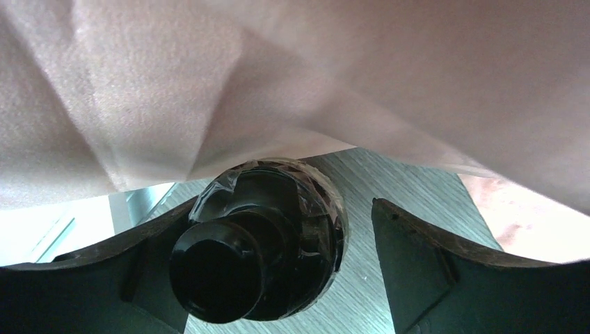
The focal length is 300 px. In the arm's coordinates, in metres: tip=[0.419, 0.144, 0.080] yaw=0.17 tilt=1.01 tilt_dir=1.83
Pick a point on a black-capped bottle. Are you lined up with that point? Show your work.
Black-capped bottle: pixel (230, 272)
Spot straight below the gripper: (289, 204)
Error right in the picture ≈ -0.007 m
Error up in the picture ≈ -0.019 m
Picture right, in the arm's axes = (cos(yaw), sin(yaw)) = (cos(0.17), sin(0.17)) = (0.986, 0.169)
Picture up, in the arm's axes = (-sin(yaw), cos(yaw)) = (-0.169, 0.986)
Move = error right · picture right + error up · picture up = -0.007 · (0.986, 0.169) + (-0.019) · (-0.169, 0.986) = (-0.004, -0.020) m
Goal = tip + move = (0.419, 0.144) + (-0.004, -0.020) = (0.415, 0.124) m
Length of the move = √((-0.004)² + (-0.020)²) = 0.02040 m
Lined up (within 0.02 m)? 0.02040 ≥ 0.02, so no
